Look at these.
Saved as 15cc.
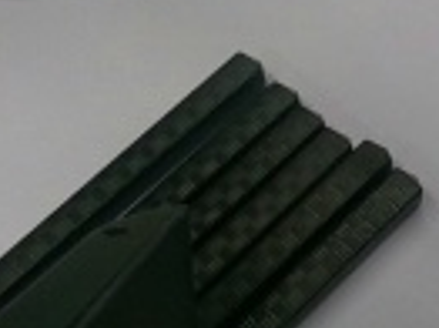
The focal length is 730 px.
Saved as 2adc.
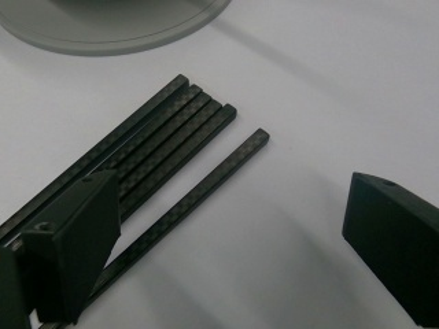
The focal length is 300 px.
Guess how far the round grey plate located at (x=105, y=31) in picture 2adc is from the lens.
I'd estimate 157 millimetres.
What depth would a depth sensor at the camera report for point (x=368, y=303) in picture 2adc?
Looks like 107 millimetres.
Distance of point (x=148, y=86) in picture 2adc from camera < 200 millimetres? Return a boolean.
True
